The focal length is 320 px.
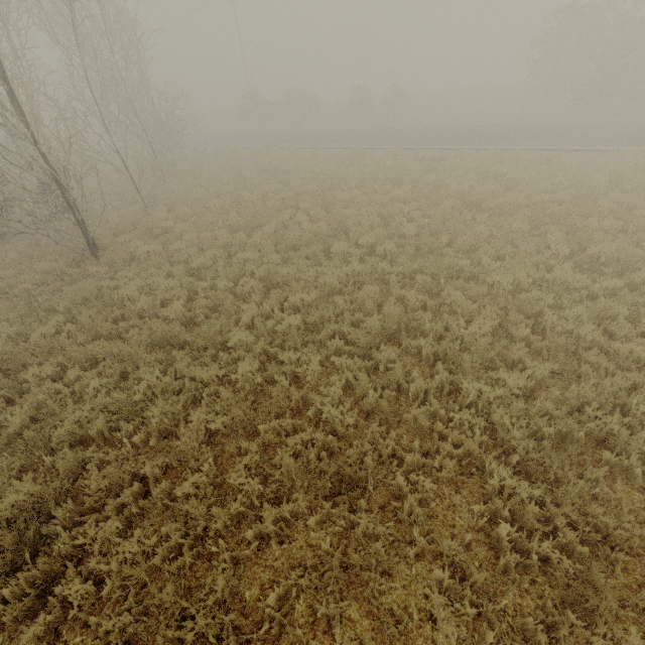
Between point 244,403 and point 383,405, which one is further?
point 244,403

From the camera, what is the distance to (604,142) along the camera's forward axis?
51.5 ft

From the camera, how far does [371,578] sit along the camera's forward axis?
3.73 m

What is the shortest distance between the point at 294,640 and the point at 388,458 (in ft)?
7.57

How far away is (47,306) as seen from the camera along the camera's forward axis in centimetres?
880

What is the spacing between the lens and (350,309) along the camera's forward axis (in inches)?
303

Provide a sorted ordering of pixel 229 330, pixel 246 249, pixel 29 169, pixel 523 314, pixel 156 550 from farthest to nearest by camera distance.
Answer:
pixel 29 169, pixel 246 249, pixel 229 330, pixel 523 314, pixel 156 550

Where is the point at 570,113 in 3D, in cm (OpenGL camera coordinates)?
(1710, 1440, -2220)

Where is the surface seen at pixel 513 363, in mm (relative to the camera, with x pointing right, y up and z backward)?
(3505, -749, -5918)

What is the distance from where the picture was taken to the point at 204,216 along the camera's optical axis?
14.1 metres

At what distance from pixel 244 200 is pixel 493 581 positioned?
15134 mm

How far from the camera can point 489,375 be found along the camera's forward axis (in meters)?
5.45

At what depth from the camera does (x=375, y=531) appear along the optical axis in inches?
156

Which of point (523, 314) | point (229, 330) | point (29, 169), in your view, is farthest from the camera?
point (29, 169)

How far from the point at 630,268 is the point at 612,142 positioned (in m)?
12.7

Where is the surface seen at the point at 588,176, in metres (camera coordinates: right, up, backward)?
(10.49, 5.75, -12.74)

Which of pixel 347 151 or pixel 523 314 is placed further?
pixel 347 151

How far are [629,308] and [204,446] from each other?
27.4 ft

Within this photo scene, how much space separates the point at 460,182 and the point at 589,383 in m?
11.3

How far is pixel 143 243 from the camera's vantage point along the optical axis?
39.0 feet
